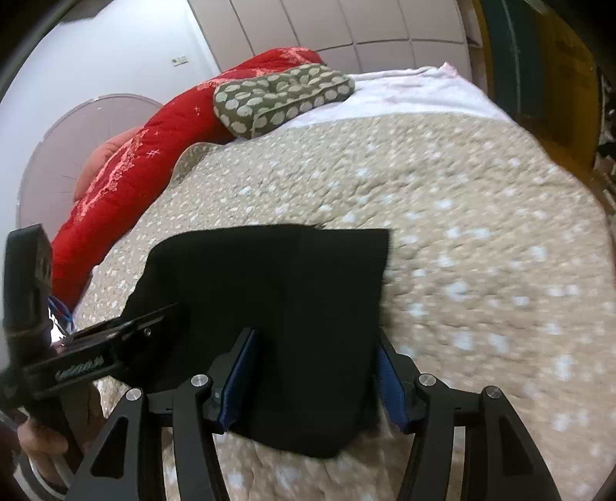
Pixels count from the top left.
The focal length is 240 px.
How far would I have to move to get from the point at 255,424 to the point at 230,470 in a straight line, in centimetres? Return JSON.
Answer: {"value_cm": 6}
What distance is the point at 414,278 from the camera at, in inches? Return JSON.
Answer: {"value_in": 7}
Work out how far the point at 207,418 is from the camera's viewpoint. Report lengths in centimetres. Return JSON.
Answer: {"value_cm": 6}
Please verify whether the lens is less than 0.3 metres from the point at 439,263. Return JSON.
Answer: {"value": true}
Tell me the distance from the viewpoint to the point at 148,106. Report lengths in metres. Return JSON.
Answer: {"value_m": 1.01}
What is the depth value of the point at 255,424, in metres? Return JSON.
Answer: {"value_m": 0.11}
